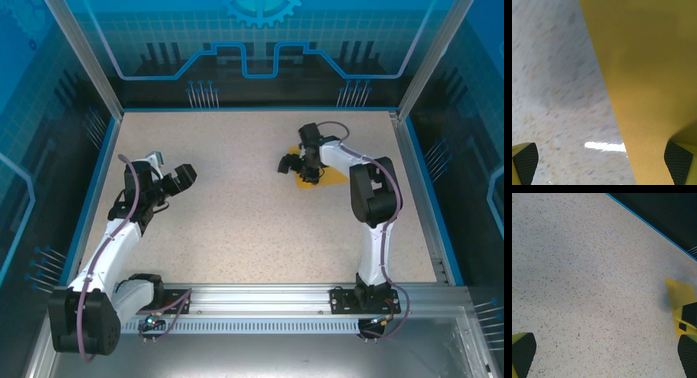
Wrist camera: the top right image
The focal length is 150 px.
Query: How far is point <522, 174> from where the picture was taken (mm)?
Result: 74 mm.
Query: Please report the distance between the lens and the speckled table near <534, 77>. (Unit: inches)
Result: 4.5 in.
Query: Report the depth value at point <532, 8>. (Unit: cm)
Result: 9.8 cm.
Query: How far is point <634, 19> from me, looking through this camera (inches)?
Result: 3.1 in.
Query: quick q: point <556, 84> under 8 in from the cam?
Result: Yes.
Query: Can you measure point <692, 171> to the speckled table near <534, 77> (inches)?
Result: 4.5 in.
